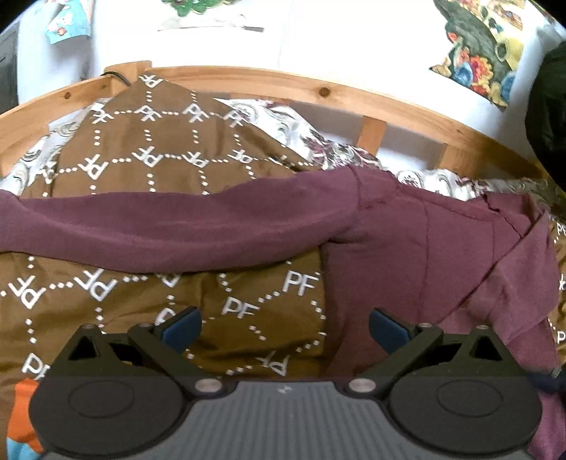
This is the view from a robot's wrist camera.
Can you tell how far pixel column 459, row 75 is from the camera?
0.390 m
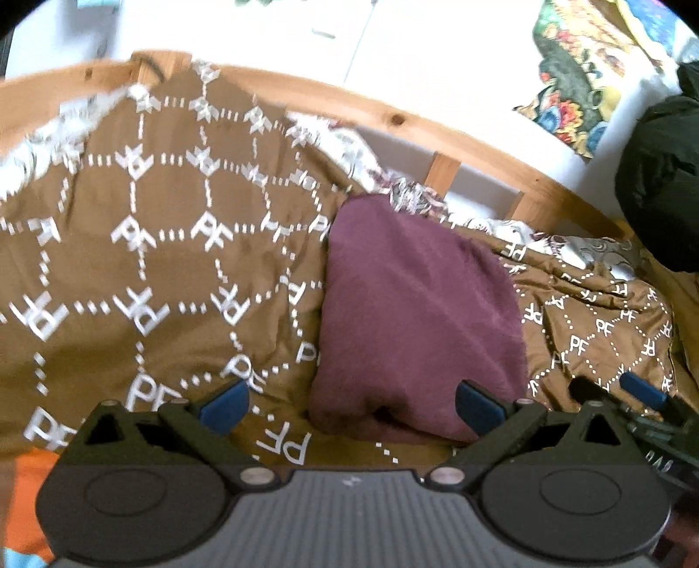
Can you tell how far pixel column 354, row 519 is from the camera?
0.047 m
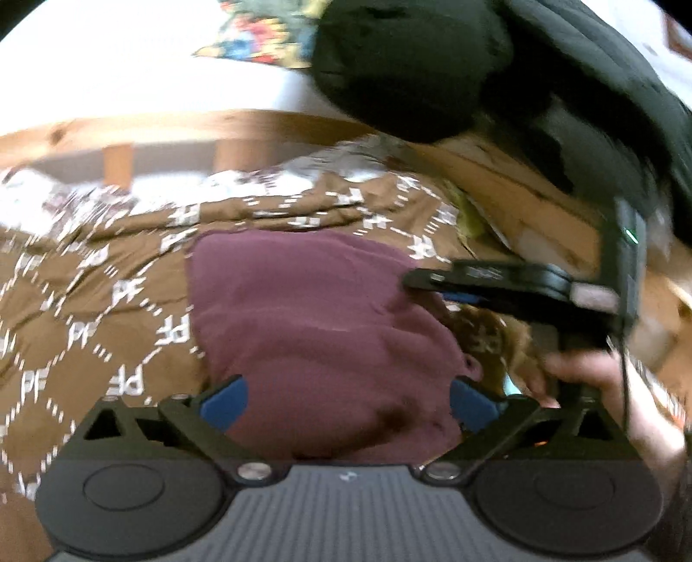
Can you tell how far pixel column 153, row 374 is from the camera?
0.232 m
